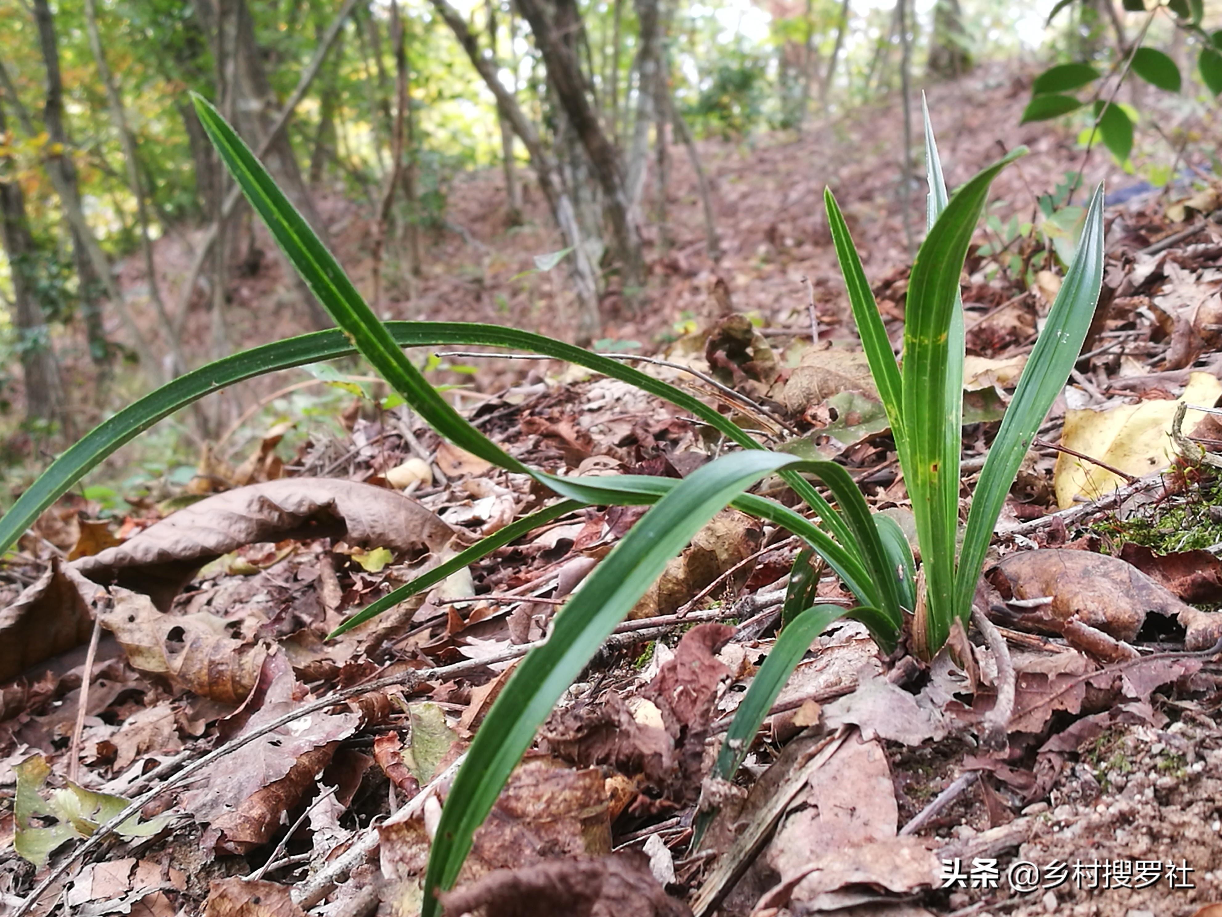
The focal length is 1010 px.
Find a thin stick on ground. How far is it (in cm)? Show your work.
Pixel: (83, 702)
Edge pixels: (71, 780), (97, 617)
Apparent size = √((97 − 71)² + (780 − 617)²) = 165 px
True size ≈ 4.7 cm
Distance = focal length × true size / apparent size = 1010 × 4.7 / 165 = 28.8 cm
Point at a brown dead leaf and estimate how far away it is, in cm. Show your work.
Pixel: (264, 522)
Edge pixels: (74, 563), (444, 522)
Apparent size = √((444 − 74)² + (563 − 522)²) = 372 px
True size ≈ 13.2 cm
Distance = focal length × true size / apparent size = 1010 × 13.2 / 372 = 35.8 cm
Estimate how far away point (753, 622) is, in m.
0.265
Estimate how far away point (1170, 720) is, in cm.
20.4
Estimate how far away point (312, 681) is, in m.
0.306
